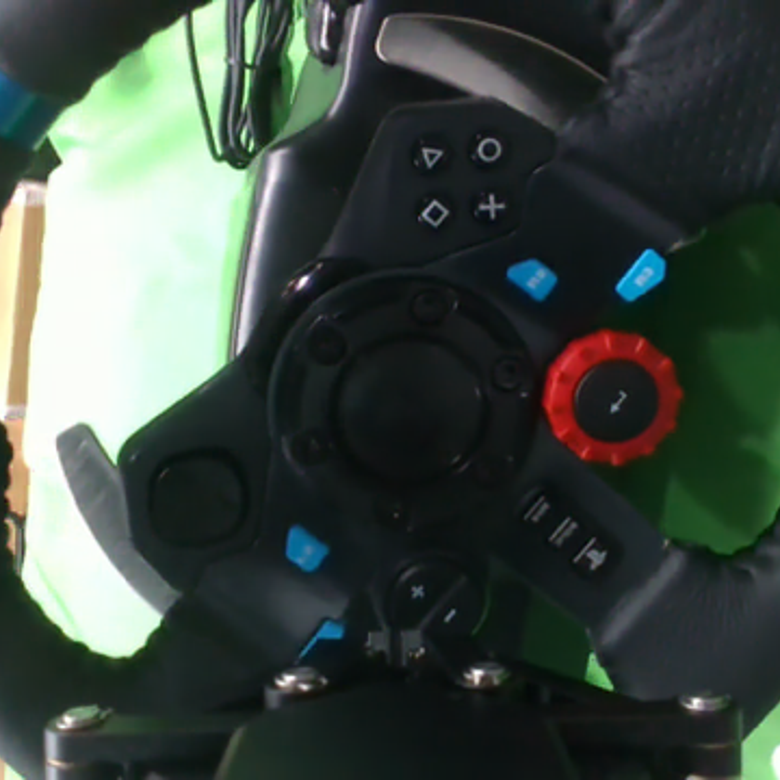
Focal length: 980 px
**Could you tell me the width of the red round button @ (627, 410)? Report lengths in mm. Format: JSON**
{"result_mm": 36}

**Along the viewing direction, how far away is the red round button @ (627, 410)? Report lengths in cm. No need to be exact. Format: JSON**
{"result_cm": 26}

